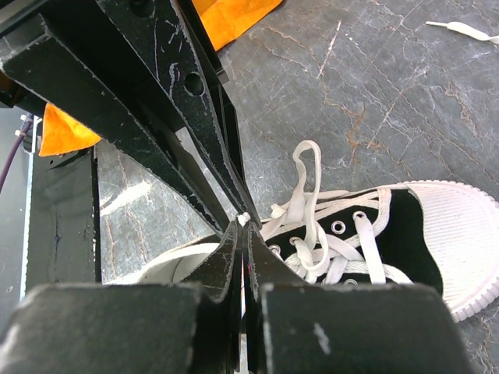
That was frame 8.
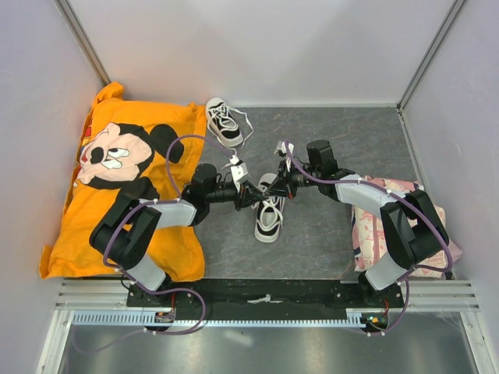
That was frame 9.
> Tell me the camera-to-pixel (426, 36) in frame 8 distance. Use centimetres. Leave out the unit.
26.4
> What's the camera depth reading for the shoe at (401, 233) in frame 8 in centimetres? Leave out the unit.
19.0
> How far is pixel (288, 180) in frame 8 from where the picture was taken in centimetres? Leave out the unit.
27.8
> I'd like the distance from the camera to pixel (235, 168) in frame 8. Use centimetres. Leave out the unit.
15.7
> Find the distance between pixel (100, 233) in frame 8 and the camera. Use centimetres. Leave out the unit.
35.9
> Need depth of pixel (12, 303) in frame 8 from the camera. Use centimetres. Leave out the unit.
37.9
